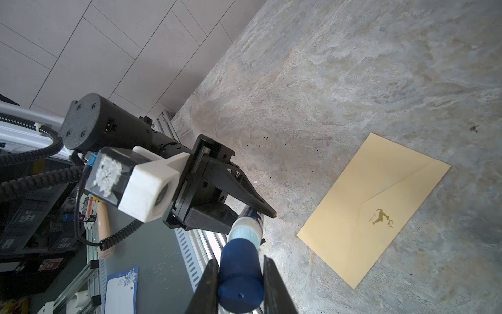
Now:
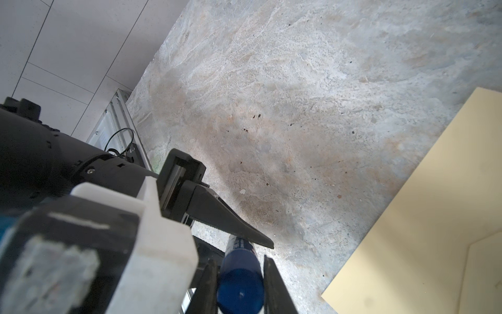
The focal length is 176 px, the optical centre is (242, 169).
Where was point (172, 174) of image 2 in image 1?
moved
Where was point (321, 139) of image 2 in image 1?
[301, 153]
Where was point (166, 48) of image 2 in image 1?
[204, 86]
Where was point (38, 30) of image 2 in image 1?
[125, 73]
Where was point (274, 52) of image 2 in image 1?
[278, 100]
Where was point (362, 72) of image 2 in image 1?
[324, 118]
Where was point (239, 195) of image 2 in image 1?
[253, 184]
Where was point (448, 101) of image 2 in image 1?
[360, 138]
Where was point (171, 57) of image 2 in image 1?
[208, 93]
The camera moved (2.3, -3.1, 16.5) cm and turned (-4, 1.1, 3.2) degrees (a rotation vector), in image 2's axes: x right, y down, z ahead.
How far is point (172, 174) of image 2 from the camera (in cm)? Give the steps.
In image 1: it moved, so can't triangulate
Depth ≈ 13.4 cm
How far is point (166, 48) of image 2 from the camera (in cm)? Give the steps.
In image 1: (204, 86)
Lens distortion: small, but non-square pixels can throw off triangulation
Depth ≈ 41.9 cm
